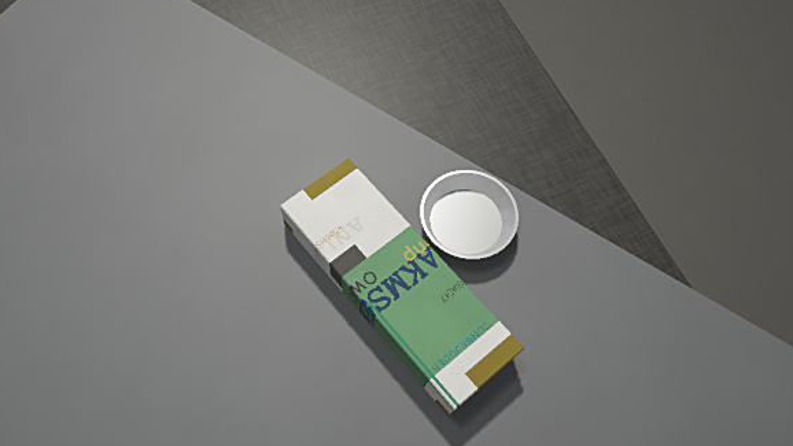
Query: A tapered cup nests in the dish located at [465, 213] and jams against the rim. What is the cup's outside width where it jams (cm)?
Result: 5.6 centimeters.
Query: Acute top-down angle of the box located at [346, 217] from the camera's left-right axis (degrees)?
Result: 49°.
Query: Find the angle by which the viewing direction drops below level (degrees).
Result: 65°.
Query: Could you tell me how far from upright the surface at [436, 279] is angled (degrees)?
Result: 90°.
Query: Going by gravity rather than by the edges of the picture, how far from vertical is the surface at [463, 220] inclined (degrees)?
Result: 90°.
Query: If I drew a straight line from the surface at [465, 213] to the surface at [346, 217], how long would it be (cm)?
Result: 8.0 centimeters.
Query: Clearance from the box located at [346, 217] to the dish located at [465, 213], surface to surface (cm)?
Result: 0.7 centimeters.
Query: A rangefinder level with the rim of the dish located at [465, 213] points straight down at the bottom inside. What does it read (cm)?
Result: 1.1 centimeters.
